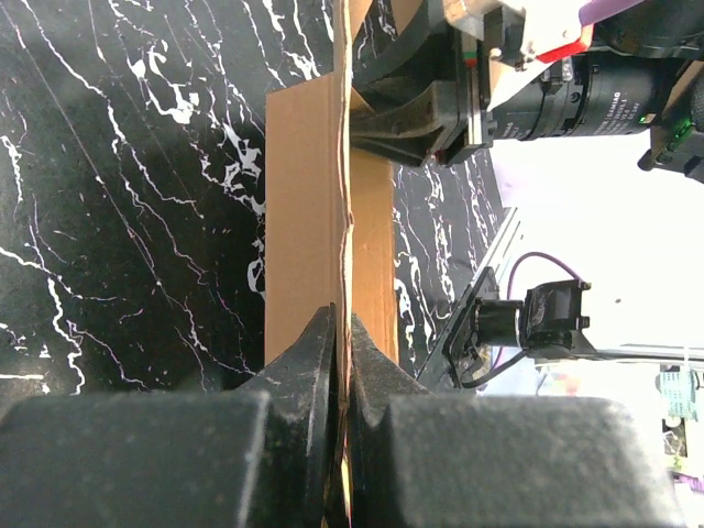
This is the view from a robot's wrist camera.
closer to camera (the spot at pixel [505, 135] vs the spot at pixel [439, 347]) ... spot at pixel [505, 135]
closest between the spot at pixel [526, 41] and the spot at pixel [124, 309] ... spot at pixel [526, 41]
measured depth of the spot at pixel [64, 42] (millimetres) ... 198
the spot at pixel [177, 359] camera range (millimetres) ... 236
the spot at pixel [454, 262] depth (from camera) (millimetres) ... 556
Distance (the spot at pixel [505, 135], the spot at pixel [439, 347]) (millimetres) ... 308
Distance (the spot at pixel [454, 262], the spot at pixel [526, 41]) (millimetres) ... 411
